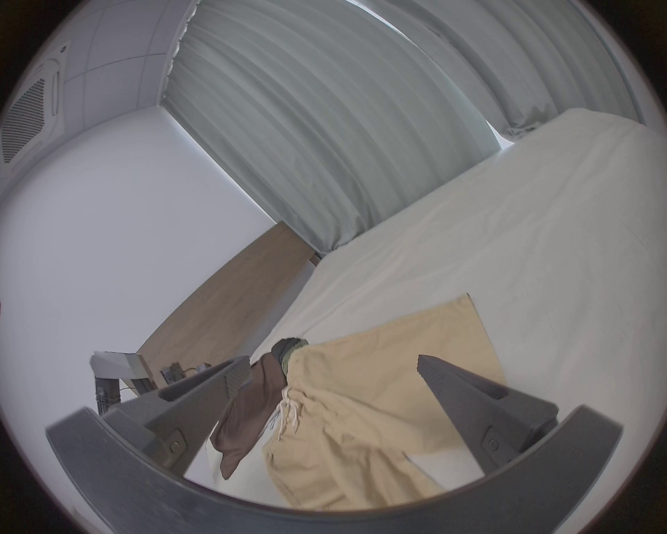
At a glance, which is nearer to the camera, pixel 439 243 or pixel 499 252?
pixel 499 252

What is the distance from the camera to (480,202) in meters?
0.455

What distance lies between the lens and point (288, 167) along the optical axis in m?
1.132

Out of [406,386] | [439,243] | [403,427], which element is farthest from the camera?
[439,243]

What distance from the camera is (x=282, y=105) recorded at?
0.865 meters

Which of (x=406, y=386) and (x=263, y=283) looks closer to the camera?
(x=406, y=386)

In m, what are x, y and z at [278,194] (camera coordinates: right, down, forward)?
(-0.424, -0.566, 1.309)

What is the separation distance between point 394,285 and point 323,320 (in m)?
0.296

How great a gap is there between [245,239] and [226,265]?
12.23 inches

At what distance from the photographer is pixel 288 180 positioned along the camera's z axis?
1.210 m

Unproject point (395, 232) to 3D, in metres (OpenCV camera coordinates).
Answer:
(0.290, -0.162, 0.806)

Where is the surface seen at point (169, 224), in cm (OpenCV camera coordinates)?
(-110.5, -29.4, 93.7)

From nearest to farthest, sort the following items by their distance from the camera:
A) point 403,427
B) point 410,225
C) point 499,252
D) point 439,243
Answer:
point 403,427 < point 499,252 < point 439,243 < point 410,225

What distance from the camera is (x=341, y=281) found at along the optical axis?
81.6 cm

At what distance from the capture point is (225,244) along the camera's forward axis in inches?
45.60

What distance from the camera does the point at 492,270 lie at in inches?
10.95

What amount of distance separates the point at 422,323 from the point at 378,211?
920 mm

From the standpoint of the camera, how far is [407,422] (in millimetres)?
188

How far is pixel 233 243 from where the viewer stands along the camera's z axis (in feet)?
3.914

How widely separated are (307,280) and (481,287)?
47.12 inches

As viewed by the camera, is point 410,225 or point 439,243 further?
point 410,225

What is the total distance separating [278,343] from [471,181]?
103.6 cm

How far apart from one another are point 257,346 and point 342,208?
102.5cm
